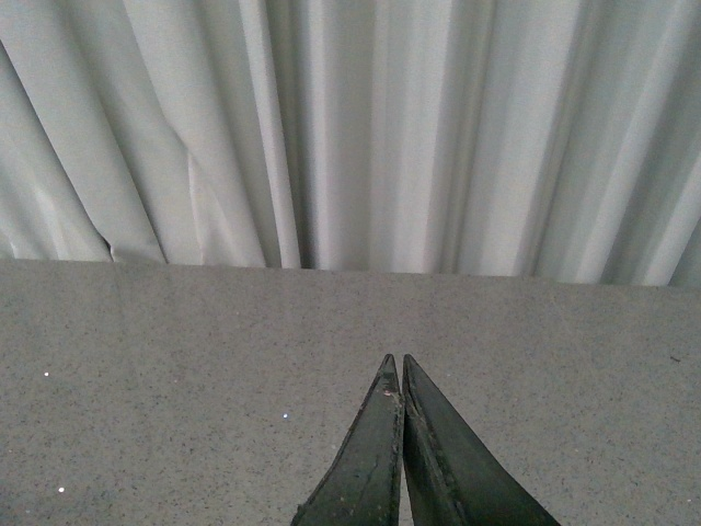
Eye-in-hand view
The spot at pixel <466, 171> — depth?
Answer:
62.6 centimeters
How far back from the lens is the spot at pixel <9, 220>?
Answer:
65.8 centimeters
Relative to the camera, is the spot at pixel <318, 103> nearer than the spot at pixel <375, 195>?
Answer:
yes
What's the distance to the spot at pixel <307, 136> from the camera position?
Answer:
58.8 centimeters
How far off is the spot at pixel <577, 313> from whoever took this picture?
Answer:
58.1 centimeters
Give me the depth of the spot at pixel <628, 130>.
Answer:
53.5 centimeters
